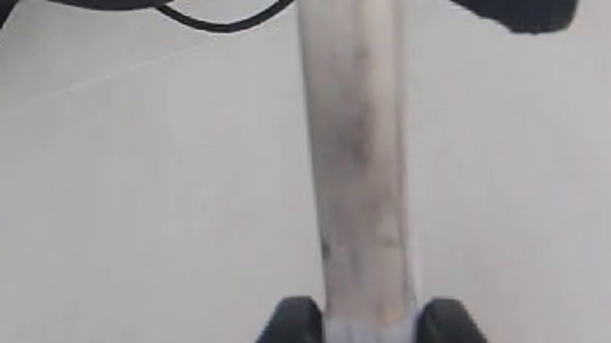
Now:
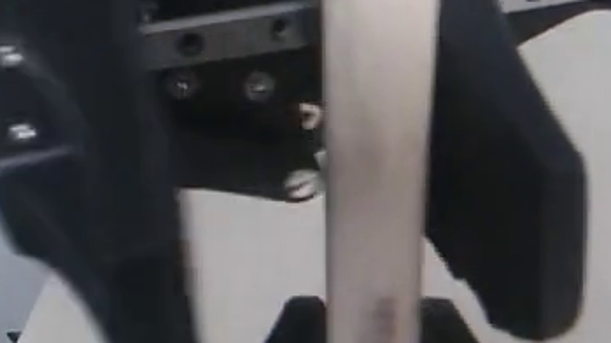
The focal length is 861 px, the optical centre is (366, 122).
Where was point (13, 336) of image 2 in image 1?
out of view
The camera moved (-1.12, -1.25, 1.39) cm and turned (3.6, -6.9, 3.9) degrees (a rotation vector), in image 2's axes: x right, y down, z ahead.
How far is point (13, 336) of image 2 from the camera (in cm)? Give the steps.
Match in image 1: out of view, so can't triangulate
Depth by eye ≈ 146.3 cm
